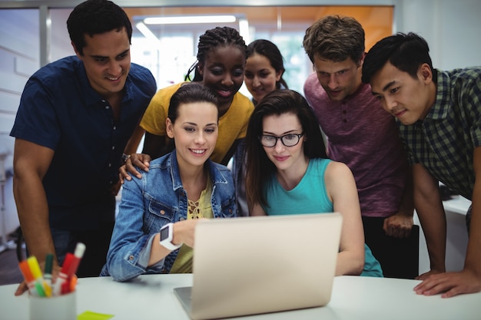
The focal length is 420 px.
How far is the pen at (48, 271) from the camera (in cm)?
84.6
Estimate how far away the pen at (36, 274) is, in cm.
83.3
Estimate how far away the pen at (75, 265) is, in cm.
83.8
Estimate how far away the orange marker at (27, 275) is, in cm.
83.7
